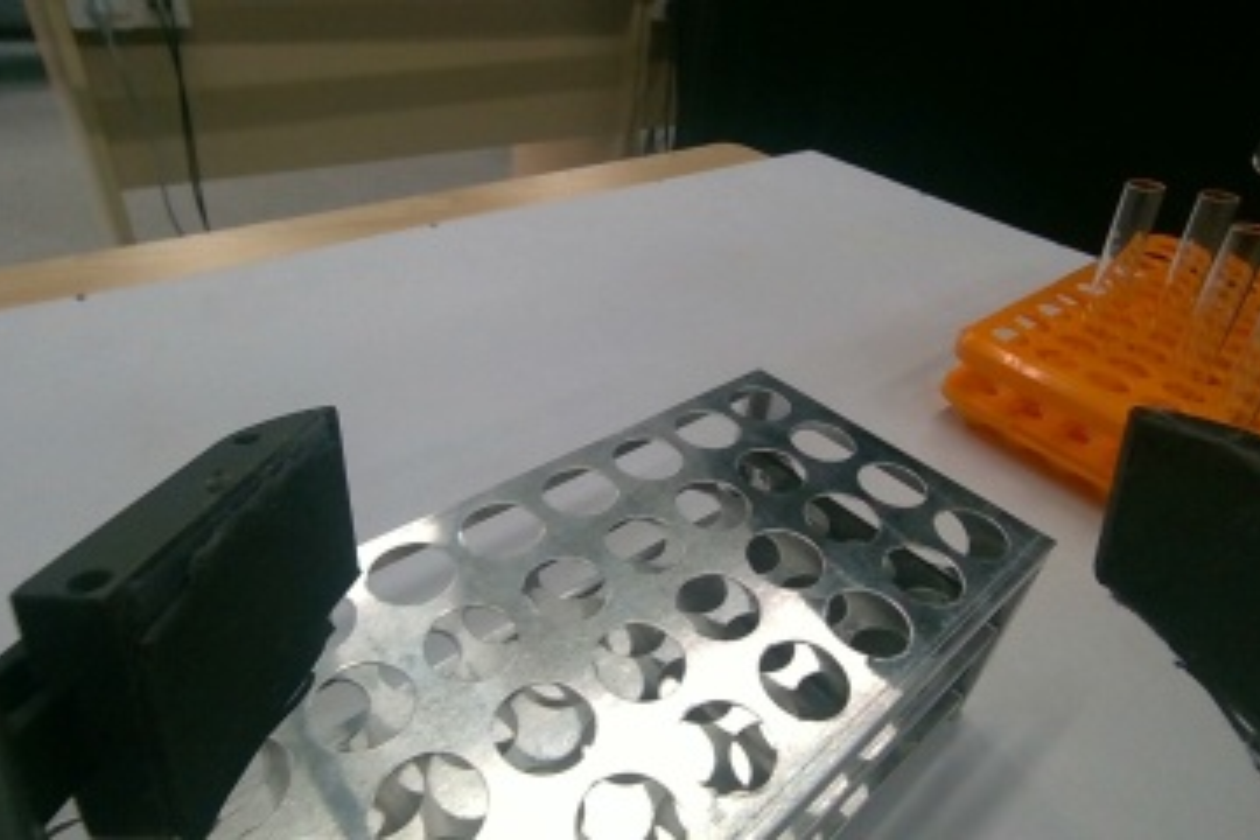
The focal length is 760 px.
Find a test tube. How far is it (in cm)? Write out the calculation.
Position in the image: (1247, 239)
Edges: (1189, 367), (1255, 224)
Apparent span = sqrt((1255 - 1189)^2 + (367 - 224)^2) = 157 px
Physical span ≈ 6.5 cm
Depth = focal length * physical span / apparent span = 760 * 6.5 / 157 = 31.5 cm
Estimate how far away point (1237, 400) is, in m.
0.308
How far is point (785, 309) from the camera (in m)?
0.448
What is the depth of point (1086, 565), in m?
0.293
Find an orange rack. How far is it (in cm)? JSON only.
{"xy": [1055, 376], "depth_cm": 31.6}
